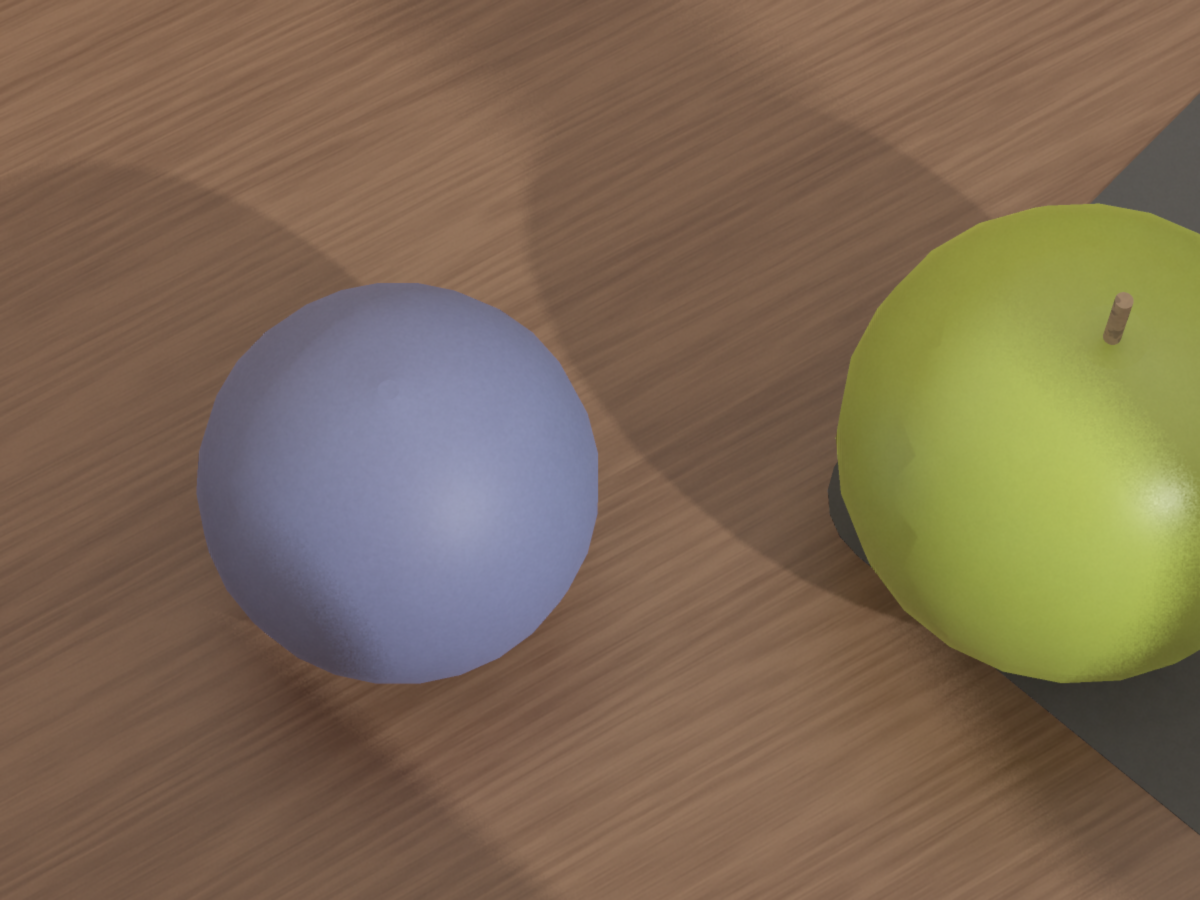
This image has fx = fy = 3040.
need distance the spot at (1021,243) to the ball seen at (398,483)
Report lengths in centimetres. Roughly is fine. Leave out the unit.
9
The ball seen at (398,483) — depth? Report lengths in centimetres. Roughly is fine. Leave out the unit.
41
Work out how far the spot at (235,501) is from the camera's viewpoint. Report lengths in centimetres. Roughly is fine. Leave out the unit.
42
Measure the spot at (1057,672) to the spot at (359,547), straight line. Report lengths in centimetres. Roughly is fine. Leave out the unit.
10
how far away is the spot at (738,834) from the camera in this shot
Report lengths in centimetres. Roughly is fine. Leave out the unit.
45
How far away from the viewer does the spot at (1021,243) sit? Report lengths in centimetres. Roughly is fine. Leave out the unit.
43
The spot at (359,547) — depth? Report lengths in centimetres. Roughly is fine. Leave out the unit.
41
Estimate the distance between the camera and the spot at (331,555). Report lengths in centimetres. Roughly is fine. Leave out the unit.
42
